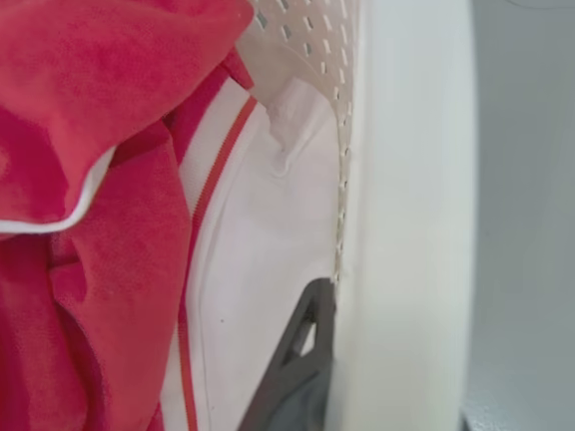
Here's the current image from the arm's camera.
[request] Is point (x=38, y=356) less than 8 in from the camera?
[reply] yes
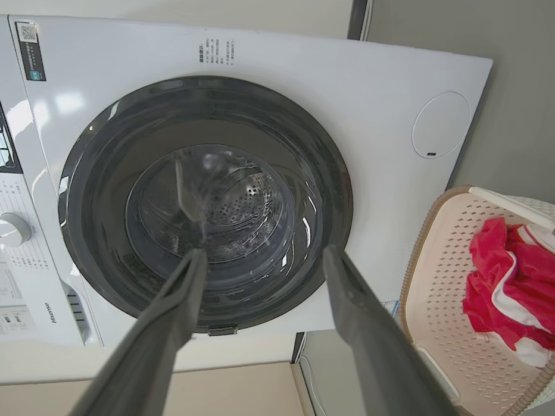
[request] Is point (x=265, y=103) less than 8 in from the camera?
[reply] no
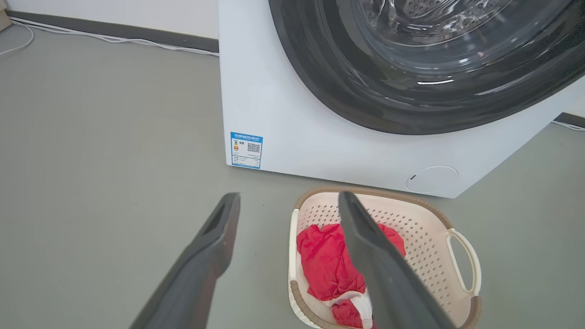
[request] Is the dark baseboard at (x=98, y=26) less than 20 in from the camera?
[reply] no
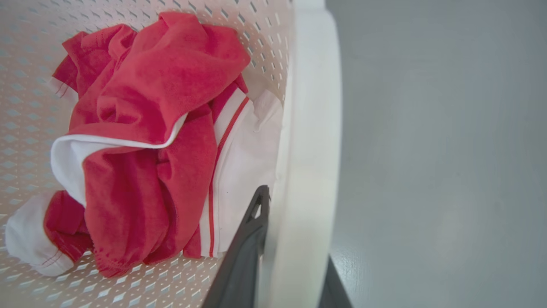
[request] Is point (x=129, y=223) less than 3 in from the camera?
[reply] no
